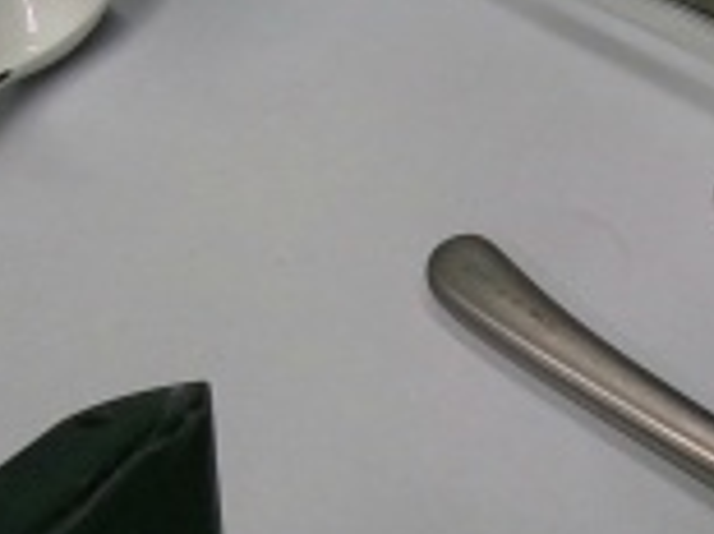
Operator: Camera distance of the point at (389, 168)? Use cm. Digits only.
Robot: 25.4
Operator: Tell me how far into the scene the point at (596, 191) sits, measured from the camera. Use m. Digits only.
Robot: 0.227
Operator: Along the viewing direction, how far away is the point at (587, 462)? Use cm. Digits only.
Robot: 17.4
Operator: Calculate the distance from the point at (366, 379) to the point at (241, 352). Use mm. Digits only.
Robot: 30
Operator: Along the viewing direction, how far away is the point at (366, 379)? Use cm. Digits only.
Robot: 20.4
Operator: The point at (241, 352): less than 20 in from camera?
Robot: yes
